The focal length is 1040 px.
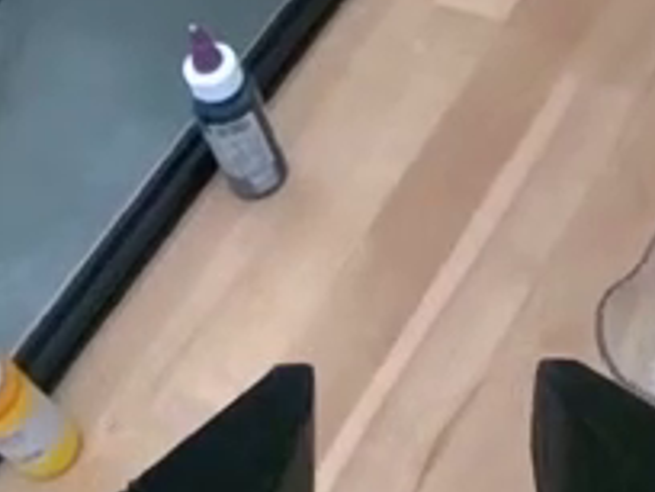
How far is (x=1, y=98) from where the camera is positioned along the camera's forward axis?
1.939m

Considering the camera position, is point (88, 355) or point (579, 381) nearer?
point (579, 381)

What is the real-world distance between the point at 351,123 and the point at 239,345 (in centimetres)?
14.7

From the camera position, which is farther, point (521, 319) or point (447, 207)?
point (447, 207)

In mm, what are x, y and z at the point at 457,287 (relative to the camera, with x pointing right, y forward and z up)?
(65, 524, -21)

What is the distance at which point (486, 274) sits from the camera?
1.723 feet

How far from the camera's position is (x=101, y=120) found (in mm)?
1859

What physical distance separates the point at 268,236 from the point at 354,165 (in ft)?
0.206

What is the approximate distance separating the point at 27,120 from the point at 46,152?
9.5 cm

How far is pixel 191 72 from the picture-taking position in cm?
50.2

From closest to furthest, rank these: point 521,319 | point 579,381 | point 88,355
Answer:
point 579,381
point 521,319
point 88,355

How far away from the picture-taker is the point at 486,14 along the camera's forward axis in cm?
61.7

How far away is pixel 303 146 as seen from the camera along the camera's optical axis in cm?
59.2

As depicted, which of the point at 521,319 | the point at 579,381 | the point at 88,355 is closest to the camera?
the point at 579,381

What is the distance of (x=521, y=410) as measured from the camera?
485 millimetres

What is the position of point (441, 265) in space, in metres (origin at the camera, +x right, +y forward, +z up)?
(0.058, 0.533, -0.010)

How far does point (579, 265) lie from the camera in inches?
20.36

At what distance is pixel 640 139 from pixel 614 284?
3.50 inches

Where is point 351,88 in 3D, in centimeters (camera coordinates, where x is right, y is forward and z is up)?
(1.4, 60.8, 9.2)

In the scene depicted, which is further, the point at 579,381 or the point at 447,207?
the point at 447,207

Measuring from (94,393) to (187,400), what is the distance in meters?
0.051

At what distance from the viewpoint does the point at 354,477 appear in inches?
19.00

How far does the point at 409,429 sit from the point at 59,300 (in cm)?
19.6
